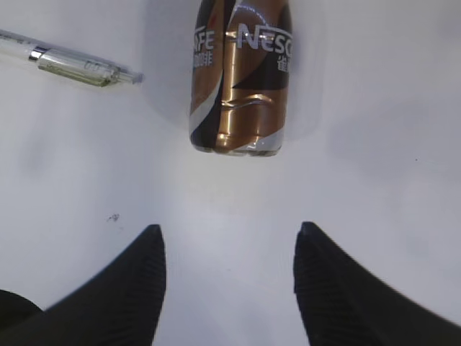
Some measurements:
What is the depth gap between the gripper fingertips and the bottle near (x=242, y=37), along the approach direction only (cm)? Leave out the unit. 9.7
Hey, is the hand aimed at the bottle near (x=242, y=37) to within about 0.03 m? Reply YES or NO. NO
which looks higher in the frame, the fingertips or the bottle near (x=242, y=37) the bottle near (x=242, y=37)
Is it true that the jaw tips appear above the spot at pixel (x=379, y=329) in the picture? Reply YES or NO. YES
